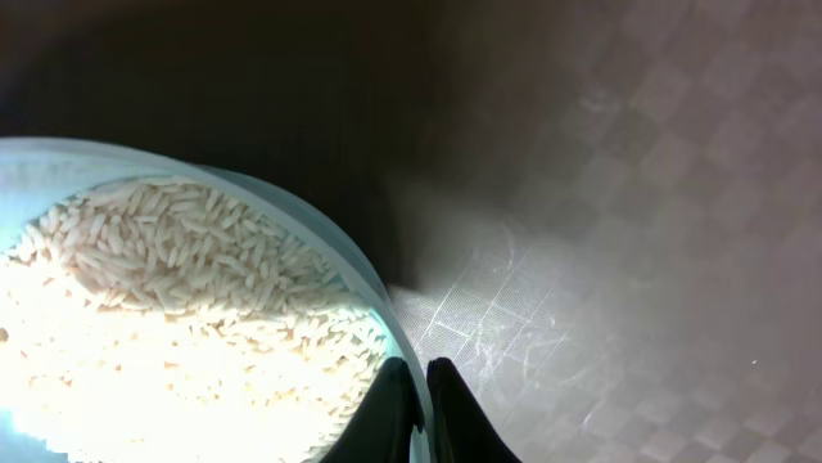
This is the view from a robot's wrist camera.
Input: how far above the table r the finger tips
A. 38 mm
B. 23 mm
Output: B
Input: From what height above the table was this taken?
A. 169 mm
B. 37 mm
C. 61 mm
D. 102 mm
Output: D
